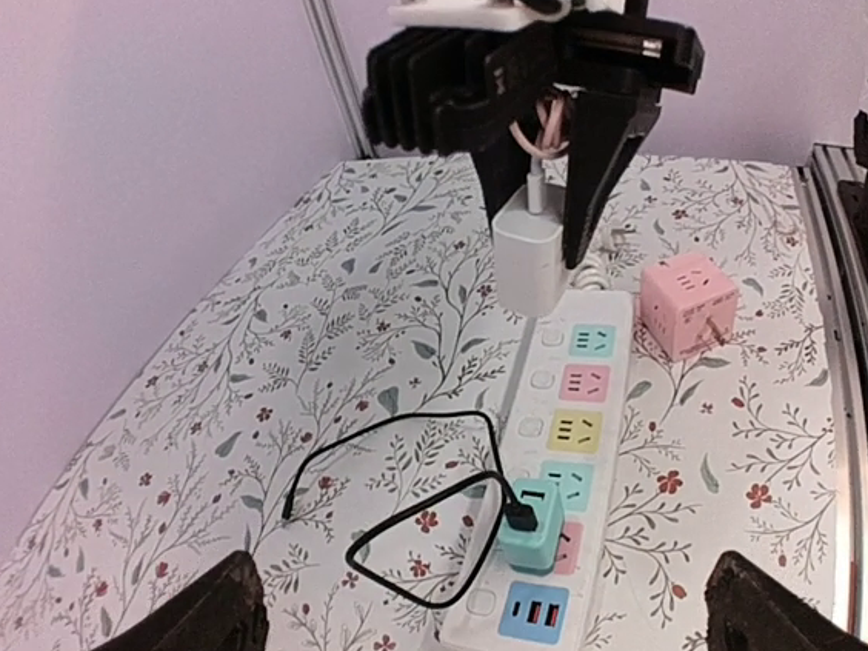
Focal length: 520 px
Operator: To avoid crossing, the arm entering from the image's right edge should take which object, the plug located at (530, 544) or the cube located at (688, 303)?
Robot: the cube
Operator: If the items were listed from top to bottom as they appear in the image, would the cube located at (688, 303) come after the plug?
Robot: no
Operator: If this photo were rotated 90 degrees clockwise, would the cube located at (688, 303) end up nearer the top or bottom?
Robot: bottom
